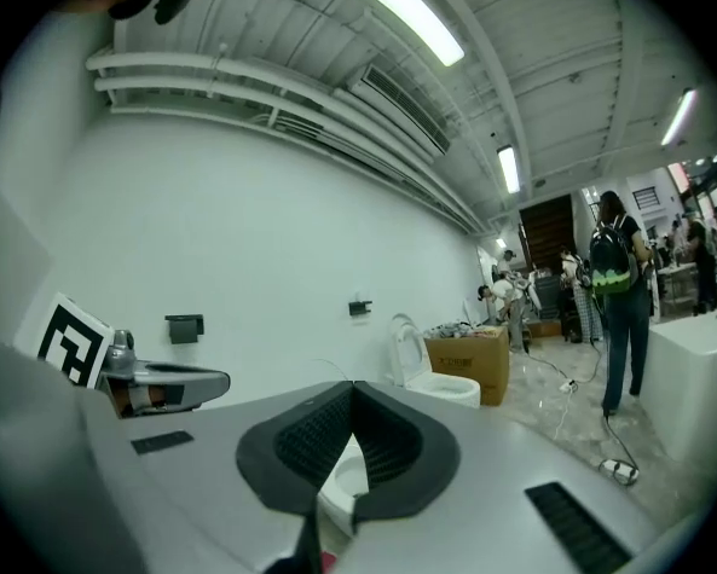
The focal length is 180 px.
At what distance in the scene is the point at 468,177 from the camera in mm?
2418

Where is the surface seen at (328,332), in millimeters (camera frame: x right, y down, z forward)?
(-210, 318, 1233)

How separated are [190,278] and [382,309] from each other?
4.657ft

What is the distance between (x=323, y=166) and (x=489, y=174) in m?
2.642

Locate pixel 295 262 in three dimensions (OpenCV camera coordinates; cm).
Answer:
(-42.2, -16.3, 118.5)

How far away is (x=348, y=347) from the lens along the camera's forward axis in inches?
51.74

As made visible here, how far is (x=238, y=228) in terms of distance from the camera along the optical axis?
978mm

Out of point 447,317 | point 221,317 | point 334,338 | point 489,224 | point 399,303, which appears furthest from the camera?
point 489,224

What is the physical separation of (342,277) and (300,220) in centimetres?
53.3

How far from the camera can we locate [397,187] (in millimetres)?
2087

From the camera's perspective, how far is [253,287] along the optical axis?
3.218 feet

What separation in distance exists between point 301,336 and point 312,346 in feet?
0.327

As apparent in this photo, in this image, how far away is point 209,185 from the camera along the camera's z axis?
34.72 inches

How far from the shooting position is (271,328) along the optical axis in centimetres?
100.0

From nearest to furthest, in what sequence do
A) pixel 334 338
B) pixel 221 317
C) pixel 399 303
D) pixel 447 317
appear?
1. pixel 221 317
2. pixel 334 338
3. pixel 399 303
4. pixel 447 317

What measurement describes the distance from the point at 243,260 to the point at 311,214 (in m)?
0.630

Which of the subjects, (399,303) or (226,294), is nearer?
(226,294)

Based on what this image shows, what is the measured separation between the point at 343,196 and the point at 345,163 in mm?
363

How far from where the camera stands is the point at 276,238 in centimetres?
112.7

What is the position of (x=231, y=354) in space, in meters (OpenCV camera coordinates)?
(-0.679, 0.361, 0.828)

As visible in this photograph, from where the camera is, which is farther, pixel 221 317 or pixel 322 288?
pixel 322 288

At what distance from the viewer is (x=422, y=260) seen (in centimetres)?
227.0
